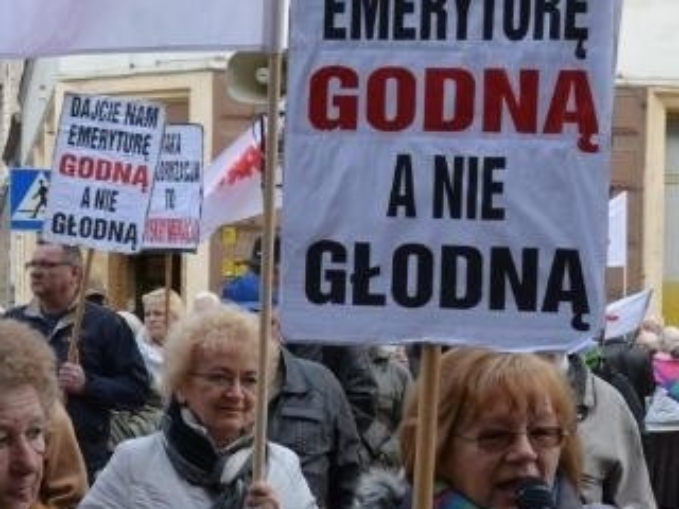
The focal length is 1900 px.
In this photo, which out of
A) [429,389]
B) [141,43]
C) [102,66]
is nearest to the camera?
[429,389]

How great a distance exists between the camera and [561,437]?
11.1 ft

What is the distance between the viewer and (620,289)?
21875 mm

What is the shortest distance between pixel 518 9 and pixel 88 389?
5.18 metres

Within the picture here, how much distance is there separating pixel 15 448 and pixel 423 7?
1076 millimetres

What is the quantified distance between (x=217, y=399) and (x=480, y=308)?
1.64 m

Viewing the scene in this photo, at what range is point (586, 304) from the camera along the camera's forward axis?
3.34 meters

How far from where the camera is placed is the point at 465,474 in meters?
3.36

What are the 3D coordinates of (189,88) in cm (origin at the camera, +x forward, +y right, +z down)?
(2331, -181, -202)

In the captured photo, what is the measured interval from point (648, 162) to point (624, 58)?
1389 millimetres

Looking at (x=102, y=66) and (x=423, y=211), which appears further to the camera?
(x=102, y=66)

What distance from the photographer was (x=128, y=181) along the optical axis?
1002 centimetres

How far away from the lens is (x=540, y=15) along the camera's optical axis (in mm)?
3405

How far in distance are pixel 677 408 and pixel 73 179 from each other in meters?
5.86

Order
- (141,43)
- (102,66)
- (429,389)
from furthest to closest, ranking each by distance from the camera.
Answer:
(102,66)
(141,43)
(429,389)

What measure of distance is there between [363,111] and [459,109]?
0.58 feet

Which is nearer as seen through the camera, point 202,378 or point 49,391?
point 49,391

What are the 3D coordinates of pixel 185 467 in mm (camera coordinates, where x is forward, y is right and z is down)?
(4773, -387, 536)

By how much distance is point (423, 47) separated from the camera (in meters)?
3.44

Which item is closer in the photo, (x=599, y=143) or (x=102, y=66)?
(x=599, y=143)

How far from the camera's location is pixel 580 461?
348 centimetres

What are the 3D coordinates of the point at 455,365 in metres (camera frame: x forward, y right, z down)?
(3.47, 0.21, 0.20)

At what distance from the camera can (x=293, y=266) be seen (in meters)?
3.50
